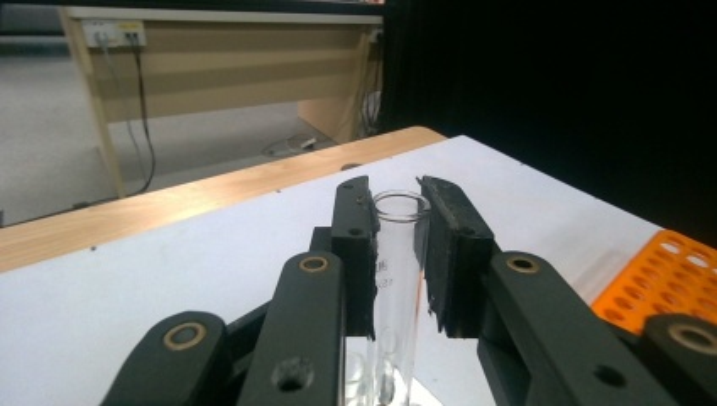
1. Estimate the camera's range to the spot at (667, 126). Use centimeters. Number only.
93.2
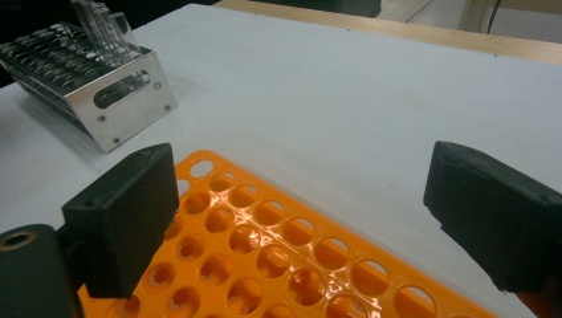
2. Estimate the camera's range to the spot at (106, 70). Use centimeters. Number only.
28.9
